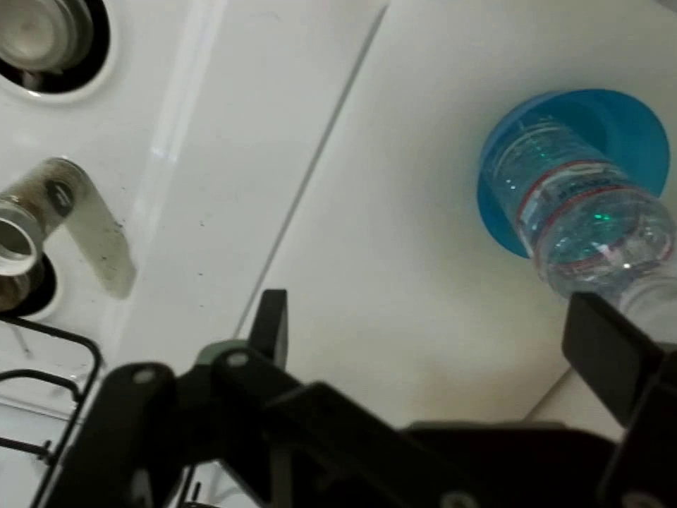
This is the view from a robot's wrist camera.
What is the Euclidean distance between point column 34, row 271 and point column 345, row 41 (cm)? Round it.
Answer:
Best guess: 34 centimetres.
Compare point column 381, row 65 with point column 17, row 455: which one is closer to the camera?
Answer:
Point column 381, row 65 sits closer.
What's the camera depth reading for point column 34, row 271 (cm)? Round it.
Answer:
The camera is 46 centimetres from point column 34, row 271.
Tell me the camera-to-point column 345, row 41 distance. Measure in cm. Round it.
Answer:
34 centimetres from the camera.
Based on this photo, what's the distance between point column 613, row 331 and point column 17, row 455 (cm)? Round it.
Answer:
Roughly 53 centimetres.
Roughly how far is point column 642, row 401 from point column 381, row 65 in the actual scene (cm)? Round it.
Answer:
It's about 30 centimetres.
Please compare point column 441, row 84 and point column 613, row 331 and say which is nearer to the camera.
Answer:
Point column 613, row 331 is nearer.
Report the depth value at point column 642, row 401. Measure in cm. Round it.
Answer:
Approximately 10 centimetres.
